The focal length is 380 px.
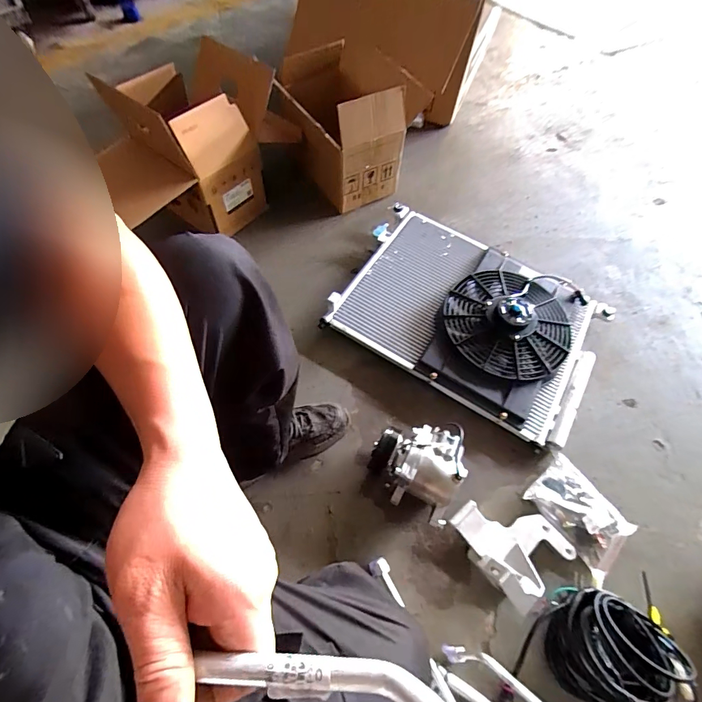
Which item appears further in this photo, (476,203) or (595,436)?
(476,203)

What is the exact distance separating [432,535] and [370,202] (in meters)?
0.861

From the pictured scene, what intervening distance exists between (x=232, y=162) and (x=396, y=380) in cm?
64.1

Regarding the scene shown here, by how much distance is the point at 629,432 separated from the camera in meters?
0.813

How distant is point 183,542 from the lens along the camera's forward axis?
181 millimetres

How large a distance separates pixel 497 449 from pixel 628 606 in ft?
1.011

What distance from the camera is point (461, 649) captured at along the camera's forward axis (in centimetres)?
60.4

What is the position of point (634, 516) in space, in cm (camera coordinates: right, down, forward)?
(53.6, 31.3, 72.8)

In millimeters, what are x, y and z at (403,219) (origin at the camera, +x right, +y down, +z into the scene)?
(140, -349, 1021)

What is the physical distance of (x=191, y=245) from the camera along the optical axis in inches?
14.11

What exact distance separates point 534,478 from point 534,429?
93mm

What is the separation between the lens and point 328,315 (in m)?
0.873

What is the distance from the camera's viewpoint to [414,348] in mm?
838

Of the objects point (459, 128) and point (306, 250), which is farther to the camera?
point (459, 128)

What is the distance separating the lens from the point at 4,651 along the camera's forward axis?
22.6cm

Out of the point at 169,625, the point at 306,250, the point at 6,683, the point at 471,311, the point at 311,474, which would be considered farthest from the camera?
the point at 306,250

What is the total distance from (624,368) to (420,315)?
48.3 cm

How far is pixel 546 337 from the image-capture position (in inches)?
32.38

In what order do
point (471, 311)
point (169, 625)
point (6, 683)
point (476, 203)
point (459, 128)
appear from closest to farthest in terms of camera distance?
point (169, 625) → point (6, 683) → point (471, 311) → point (476, 203) → point (459, 128)

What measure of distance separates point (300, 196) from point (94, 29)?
144.0 centimetres

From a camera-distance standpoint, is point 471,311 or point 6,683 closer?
point 6,683

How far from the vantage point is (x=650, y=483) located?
75.9 cm

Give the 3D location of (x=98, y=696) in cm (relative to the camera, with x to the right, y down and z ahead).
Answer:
(-17.7, 24.2, 27.0)
